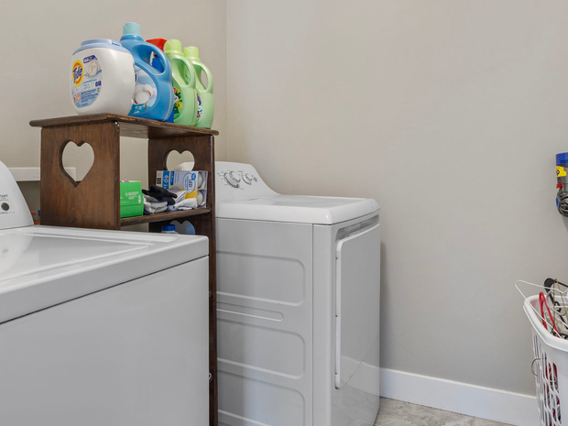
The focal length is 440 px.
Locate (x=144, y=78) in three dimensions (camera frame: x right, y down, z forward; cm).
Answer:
(-37, -36, 113)

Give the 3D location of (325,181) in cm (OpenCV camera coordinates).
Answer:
(20, -16, 219)

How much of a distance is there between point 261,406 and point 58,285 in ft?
3.63

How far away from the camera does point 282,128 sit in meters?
2.27

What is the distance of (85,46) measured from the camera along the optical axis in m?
1.07

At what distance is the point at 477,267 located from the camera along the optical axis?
1975 mm

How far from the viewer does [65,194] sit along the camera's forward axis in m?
1.11

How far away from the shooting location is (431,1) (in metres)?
1.95

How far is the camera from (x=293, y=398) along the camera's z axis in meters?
1.45

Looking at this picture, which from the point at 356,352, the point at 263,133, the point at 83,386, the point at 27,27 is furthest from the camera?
the point at 263,133

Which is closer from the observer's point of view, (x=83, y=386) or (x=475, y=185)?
(x=83, y=386)

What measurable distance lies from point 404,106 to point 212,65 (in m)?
0.99

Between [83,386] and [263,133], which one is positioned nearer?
[83,386]

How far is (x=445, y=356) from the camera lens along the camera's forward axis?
206cm

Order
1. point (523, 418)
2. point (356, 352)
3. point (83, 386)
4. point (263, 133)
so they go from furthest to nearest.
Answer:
point (263, 133), point (523, 418), point (356, 352), point (83, 386)

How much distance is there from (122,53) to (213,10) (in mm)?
1354

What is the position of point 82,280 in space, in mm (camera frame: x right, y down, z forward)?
(-279, 93, 601)

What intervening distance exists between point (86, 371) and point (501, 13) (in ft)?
6.59

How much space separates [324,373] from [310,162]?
111 centimetres

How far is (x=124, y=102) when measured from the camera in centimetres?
106

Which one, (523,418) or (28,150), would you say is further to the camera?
(523,418)

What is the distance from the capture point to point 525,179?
73.8 inches

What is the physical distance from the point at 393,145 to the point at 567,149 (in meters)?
0.67
